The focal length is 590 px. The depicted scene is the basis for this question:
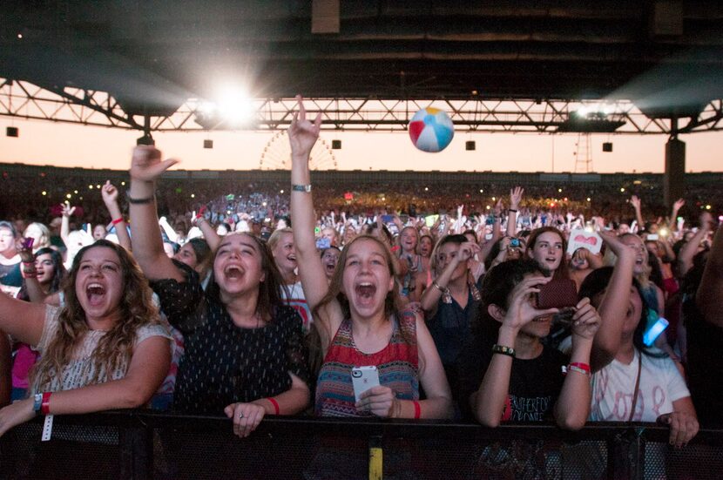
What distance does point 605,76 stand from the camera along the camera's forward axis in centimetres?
1323

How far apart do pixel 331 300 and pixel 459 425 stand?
0.94m

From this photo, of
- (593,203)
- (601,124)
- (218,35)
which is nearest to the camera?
(218,35)

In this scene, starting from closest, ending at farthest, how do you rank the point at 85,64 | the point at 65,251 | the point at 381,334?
the point at 381,334 < the point at 65,251 < the point at 85,64

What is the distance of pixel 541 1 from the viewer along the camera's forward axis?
896cm

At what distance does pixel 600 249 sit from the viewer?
17.6ft

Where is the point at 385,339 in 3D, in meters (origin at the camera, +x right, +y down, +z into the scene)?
(0.10, 0.41, 2.45)

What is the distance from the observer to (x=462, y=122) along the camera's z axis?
19453mm

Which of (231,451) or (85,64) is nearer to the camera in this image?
(231,451)

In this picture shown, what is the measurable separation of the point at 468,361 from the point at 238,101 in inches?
460

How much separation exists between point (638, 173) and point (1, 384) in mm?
47035

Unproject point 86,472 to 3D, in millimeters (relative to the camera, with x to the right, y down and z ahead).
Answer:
(-881, 746, 1903)

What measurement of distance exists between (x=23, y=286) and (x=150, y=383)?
8.96 ft

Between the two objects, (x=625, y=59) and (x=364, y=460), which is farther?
(x=625, y=59)

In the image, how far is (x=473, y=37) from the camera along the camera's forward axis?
9.87 meters

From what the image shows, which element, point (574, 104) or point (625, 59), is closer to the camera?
point (625, 59)

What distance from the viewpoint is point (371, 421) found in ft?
6.01

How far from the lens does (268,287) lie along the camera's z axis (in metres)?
2.77

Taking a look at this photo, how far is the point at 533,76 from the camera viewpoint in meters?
13.5

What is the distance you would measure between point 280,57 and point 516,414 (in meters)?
9.86

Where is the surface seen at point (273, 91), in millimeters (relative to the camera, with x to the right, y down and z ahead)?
(-2231, -3774, 15133)

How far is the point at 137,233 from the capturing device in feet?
9.08

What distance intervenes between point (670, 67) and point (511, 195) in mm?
7614
